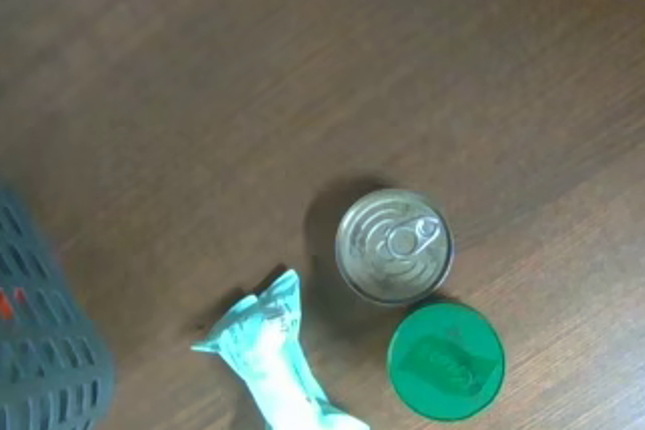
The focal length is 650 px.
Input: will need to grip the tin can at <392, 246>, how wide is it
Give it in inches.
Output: About 3.0 inches across.
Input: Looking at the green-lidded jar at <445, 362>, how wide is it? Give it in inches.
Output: Best guess: 2.6 inches.
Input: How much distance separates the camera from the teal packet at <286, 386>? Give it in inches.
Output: The camera is 16.4 inches from the teal packet at <286, 386>.
